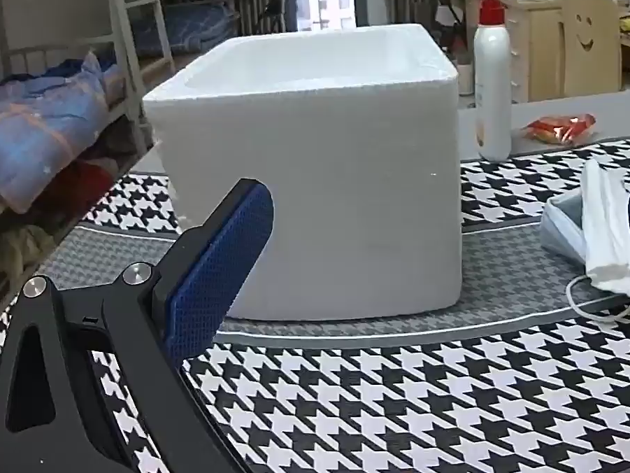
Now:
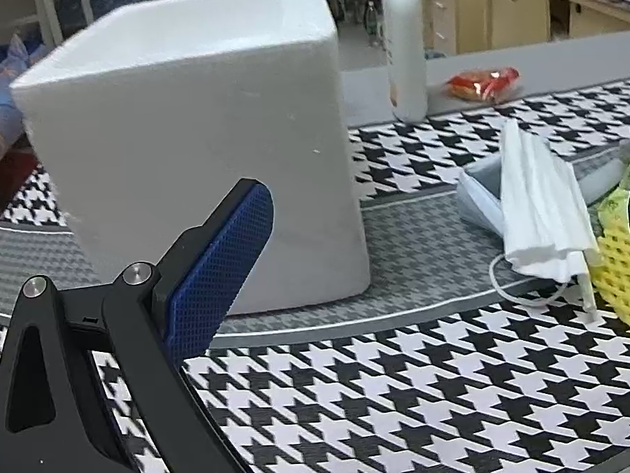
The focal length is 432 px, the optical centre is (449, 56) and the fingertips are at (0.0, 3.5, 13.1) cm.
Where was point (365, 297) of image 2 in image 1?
[454, 310]
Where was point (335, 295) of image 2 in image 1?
[427, 307]
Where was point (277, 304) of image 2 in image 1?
[370, 313]
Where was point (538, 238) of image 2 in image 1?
[615, 258]
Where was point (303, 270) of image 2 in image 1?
[396, 283]
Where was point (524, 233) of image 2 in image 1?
[603, 254]
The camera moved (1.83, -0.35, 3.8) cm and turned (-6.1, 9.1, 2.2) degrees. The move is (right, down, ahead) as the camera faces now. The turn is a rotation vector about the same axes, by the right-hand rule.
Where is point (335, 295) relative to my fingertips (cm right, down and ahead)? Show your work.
Match in image 1: (427, 307)
Lens distortion: large, but it has little effect on this depth
With the camera's turn undone = (427, 307) rotated by (6.1, -9.1, -2.2) degrees = (369, 255)
Parallax in y = 255 - 295 = -40 px
Pixels from centre = 255 - 56 = 199 px
Depth = (focal length * move down - pixels from centre * move ahead) / parallax = (432 * (-0.35) - 199 * 3.8) / (-40) = (-151.2 - 756.2) / (-40) = -907.4 / (-40) = 22.7 cm
Right of the camera: about -6.9 cm
Down from the camera: about 14.5 cm
Offset = (right, down, depth) - fingertips = (-6.9, 14.5, 22.7) - (0.0, 3.5, 13.1) = (-6.9, 11.0, 9.6) cm
Between the fingers? no
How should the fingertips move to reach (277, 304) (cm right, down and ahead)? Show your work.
Match in image 1: (370, 313)
Lens distortion: too large to triangulate
Depth by eye: about 20.7 cm
Right of the camera: about -10.0 cm
Down from the camera: about 14.5 cm
Offset = (right, down, depth) - fingertips = (-10.0, 14.5, 20.7) - (0.0, 3.5, 13.1) = (-10.0, 11.0, 7.6) cm
Between the fingers? no
